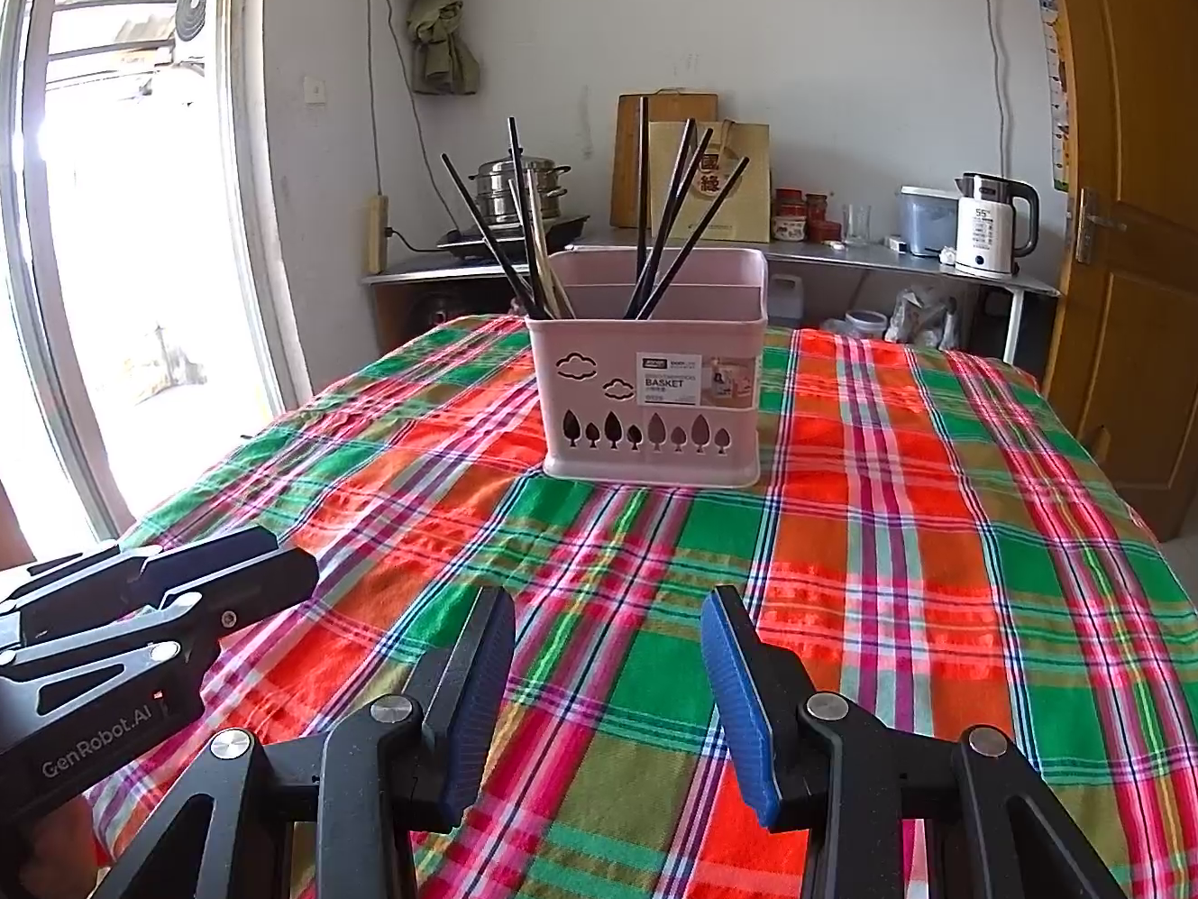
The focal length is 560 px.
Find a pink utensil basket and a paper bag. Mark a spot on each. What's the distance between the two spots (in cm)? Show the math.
Pink utensil basket: pixel (654, 400), depth ≈ 33.9 cm
Paper bag: pixel (745, 217), depth ≈ 129.9 cm
Offset in the image plane ≈ 67.9 cm
Depth offset = 129.9 - 33.9 = 96.0 cm
Total distance = √(offset in the image plane² + depth offset²) = √(67.9² + 96.0²) = 117.6 cm
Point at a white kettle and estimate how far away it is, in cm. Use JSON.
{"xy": [991, 246], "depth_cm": 94.4}
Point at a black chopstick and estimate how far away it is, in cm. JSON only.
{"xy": [519, 290], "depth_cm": 33.4}
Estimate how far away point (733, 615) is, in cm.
10.6
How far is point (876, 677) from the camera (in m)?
0.210
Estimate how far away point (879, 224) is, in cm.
138.6
